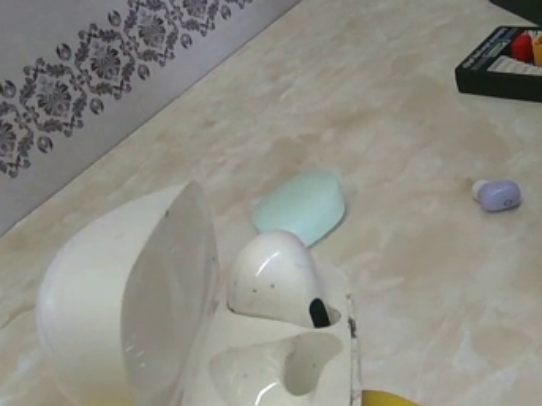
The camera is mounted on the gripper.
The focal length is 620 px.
Which lies at a shorter distance from the camera: the spot at pixel (430, 313) or the spot at pixel (51, 8)? Answer: The spot at pixel (430, 313)
Which lies at a shorter distance from the camera: the spot at pixel (452, 323) or the spot at pixel (367, 90)? Answer: The spot at pixel (452, 323)
Which lies at a shorter distance from the camera: the spot at pixel (509, 19) or the spot at pixel (429, 215)? Answer: The spot at pixel (429, 215)
What's the range from the camera to the spot at pixel (392, 131), in cm? No need to be exact. Spell it out. Answer: Forty-four centimetres
how far is the spot at pixel (51, 8) from the spot at pixel (367, 90) in real life
(Unit: cm) No need to be exact. Spell it out. Answer: Twenty-seven centimetres
